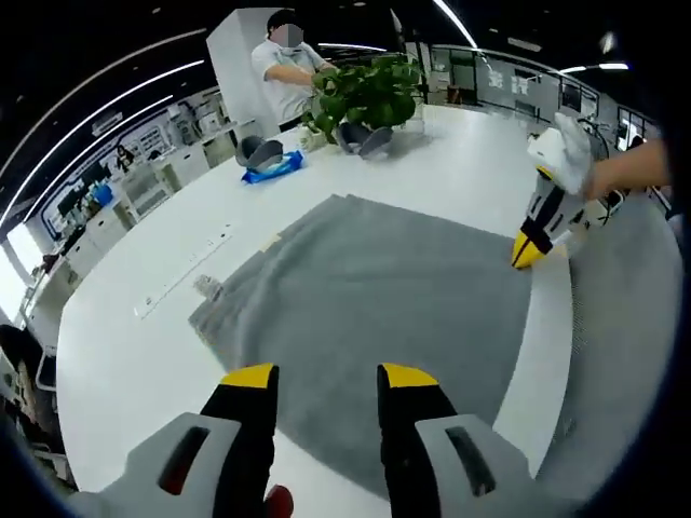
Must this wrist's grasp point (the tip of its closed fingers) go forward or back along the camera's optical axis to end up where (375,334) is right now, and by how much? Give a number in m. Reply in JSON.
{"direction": "forward", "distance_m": 0.099}

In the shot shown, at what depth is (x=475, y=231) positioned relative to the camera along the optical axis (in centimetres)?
30.4

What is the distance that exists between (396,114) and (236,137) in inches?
142.59

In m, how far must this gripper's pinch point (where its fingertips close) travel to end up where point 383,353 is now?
0.102

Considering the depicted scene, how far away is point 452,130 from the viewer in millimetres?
726

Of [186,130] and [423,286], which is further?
[186,130]

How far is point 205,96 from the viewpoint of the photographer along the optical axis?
421.1 cm

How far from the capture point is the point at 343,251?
0.317 m

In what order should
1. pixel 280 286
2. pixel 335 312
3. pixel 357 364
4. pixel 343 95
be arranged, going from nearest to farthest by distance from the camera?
pixel 357 364, pixel 335 312, pixel 280 286, pixel 343 95

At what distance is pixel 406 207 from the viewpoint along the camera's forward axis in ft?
1.228

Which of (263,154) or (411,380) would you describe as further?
(263,154)

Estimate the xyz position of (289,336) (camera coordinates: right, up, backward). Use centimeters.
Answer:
(-5.3, -8.0, -23.7)

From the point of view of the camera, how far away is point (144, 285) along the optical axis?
35.3 cm

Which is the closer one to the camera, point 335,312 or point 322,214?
point 335,312

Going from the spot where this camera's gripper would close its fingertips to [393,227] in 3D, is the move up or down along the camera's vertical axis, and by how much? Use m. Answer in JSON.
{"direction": "up", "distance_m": 0.104}

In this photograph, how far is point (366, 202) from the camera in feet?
1.319

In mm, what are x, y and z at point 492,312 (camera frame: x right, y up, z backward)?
(172, -56, -210)

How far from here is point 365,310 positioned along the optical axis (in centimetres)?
24.6

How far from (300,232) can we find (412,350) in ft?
0.826

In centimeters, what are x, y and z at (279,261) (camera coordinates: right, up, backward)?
(-8.6, 0.1, -32.4)

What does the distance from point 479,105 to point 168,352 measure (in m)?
8.323

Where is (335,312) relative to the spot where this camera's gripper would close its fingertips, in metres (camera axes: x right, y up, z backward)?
(-0.002, -0.005, -0.126)

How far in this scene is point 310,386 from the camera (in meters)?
0.194

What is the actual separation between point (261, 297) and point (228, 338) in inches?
2.75

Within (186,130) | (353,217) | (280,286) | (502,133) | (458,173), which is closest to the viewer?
(280,286)

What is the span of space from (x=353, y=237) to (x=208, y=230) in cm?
32.6

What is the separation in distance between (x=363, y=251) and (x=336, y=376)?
169 millimetres
